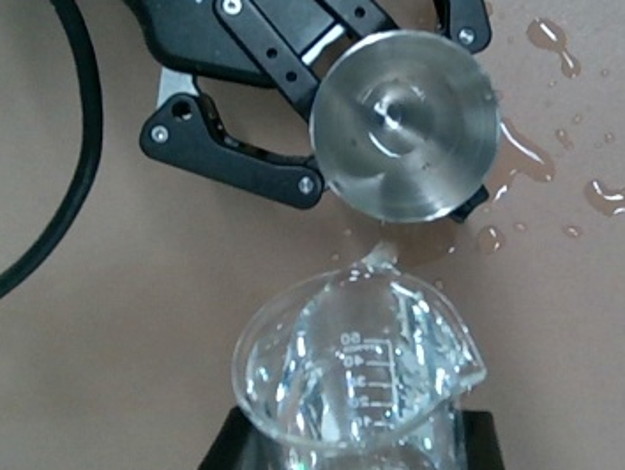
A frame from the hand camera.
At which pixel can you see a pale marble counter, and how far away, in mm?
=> This image doesn't seem to have a pale marble counter in it.
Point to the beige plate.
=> I don't see the beige plate anywhere in the frame.
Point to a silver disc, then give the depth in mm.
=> (406, 119), 133 millimeters
